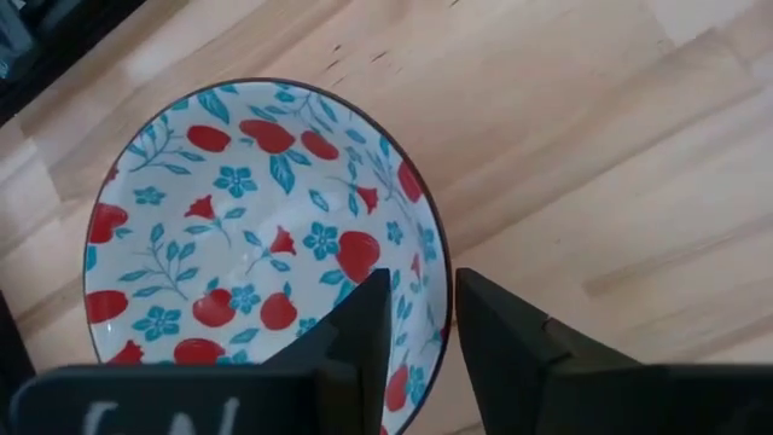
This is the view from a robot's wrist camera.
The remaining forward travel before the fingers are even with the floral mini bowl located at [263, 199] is 2 inches.
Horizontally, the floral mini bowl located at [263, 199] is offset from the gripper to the left.
